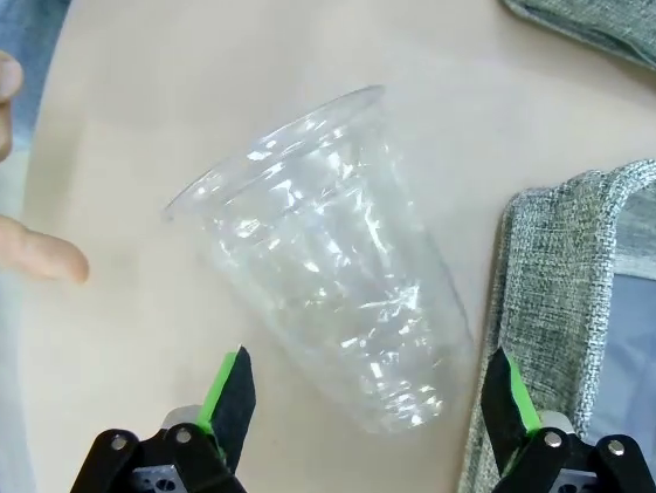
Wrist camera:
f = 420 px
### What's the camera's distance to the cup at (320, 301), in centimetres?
19.1 centimetres

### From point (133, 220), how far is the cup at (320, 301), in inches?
4.0 inches

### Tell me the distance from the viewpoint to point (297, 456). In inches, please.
7.6 inches

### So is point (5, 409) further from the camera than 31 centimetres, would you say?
no

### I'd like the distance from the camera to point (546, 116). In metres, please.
0.188 metres

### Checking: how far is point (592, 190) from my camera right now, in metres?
0.120 metres

